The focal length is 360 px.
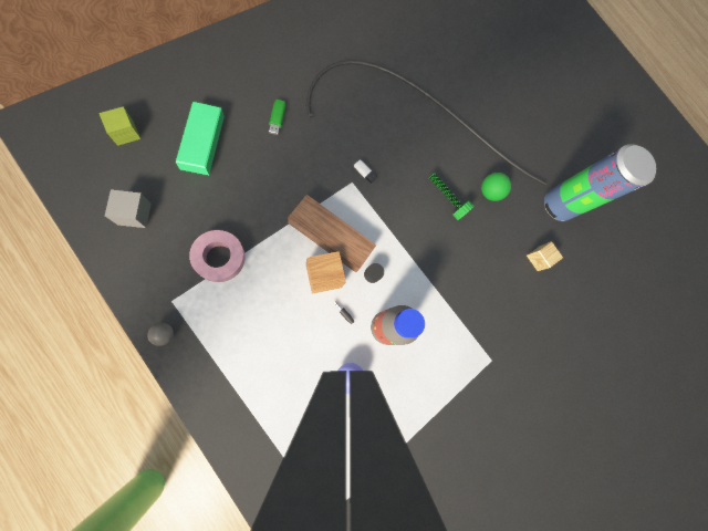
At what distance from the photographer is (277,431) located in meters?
0.413

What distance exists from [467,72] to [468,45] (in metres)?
0.052

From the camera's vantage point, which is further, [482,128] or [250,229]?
[482,128]

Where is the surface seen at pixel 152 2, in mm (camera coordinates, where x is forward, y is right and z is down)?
(557, -314, -409)

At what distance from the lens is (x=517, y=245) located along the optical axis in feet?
1.713

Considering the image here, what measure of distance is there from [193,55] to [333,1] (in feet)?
0.771

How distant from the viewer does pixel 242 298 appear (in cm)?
43.9

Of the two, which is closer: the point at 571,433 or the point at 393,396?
the point at 393,396

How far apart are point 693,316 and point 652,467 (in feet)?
0.773

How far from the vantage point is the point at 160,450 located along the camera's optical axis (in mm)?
1026

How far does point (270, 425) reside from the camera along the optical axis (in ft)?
1.357

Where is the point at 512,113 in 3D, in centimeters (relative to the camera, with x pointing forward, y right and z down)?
(57.3, 25.4, -24.4)

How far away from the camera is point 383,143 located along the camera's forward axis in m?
0.520

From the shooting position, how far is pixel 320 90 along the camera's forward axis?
0.521m

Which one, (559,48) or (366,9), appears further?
(559,48)

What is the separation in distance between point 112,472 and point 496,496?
105.4 centimetres

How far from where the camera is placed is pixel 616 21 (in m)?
1.738

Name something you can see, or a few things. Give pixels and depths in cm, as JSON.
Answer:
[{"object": "cube", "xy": [325, 272], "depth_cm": 42.3}, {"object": "plug", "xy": [344, 313], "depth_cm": 44.8}, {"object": "bottle", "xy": [397, 325], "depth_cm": 36.7}, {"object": "ball", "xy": [160, 334], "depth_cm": 39.2}, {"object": "cap", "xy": [374, 272], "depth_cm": 45.3}, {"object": "block", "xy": [331, 232], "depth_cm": 44.9}]
